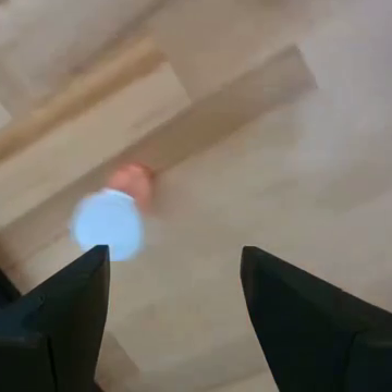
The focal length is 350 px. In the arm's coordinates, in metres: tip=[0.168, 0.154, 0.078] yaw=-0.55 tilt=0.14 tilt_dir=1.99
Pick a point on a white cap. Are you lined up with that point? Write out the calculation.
White cap: at (110, 221)
Where the gripper would land: (181, 193)
Gap right in the picture: about -0.026 m
Gap up in the picture: about 0.005 m (measured in the arm's xy plane; from this camera angle, the point appears below the landing spot)
Picture right, in the arm's axes = (cos(yaw), sin(yaw)) = (cos(-0.55), sin(-0.55)) = (0.853, -0.523)
Picture up, in the arm's axes = (-sin(yaw), cos(yaw)) = (0.523, 0.853)
Move = gap right * picture right + gap up * picture up = -0.026 * (0.853, -0.523) + 0.005 * (0.523, 0.853) = (-0.020, 0.018) m
Target = tip + move = (0.168, 0.154) + (-0.020, 0.018) = (0.148, 0.172) m
Length of the move = sqrt((-0.020)^2 + 0.018^2) = 0.027 m
Lined up (within 0.02 m)? 0.027 >= 0.02, so no
